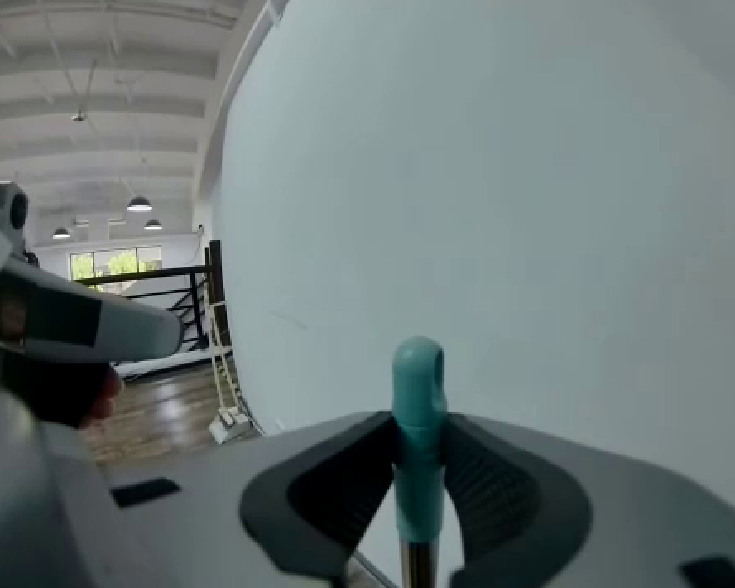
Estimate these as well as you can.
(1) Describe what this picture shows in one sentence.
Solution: A gripper with dark jaws holds a teal-handled tool in front of a large white wall, with a room with hanging lamps, a black railing and a wooden floor visible on the left.
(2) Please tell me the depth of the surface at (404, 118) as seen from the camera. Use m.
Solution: Approx. 0.271 metres.
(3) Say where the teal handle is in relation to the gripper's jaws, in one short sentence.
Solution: The teal handle is between the two dark gripper jaws.
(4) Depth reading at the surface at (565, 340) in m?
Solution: Approx. 0.164 metres.
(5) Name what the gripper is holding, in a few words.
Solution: A teal-handled tool with a metal shaft.
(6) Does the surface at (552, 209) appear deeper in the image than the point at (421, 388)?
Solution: Yes.
